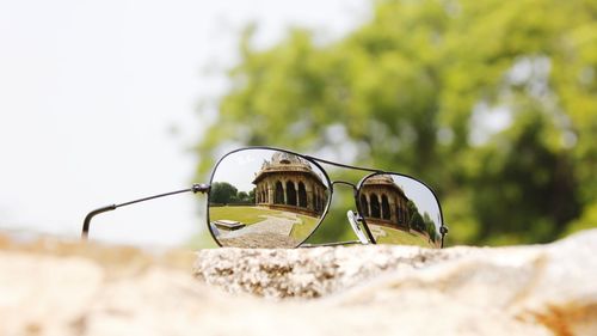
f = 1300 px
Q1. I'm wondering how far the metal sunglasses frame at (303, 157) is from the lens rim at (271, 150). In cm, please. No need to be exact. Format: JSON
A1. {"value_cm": 2}

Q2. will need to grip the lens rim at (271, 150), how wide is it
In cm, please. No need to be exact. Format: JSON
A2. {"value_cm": 6}

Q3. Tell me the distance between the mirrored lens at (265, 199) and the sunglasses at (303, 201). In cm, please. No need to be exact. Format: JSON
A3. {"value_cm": 2}

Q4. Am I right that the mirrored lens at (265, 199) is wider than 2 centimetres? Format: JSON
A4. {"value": true}

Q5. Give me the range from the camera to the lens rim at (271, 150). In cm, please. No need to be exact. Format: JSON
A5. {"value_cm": 63}

